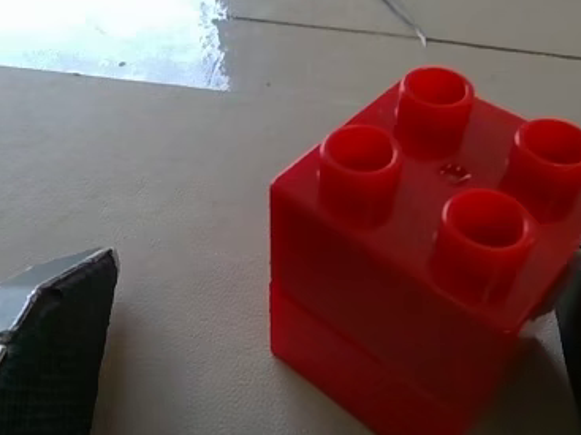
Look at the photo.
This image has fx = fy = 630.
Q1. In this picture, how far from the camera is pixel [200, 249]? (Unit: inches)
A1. Approx. 4.4 inches

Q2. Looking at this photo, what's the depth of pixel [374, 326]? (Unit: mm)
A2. Approx. 79 millimeters

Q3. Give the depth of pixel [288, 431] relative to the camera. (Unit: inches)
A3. Approx. 3.6 inches

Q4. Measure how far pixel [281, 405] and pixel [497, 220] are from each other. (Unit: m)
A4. Approx. 0.044 meters

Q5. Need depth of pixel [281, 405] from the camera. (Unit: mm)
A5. Approx. 94 millimeters

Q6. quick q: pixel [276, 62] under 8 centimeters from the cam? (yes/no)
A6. No

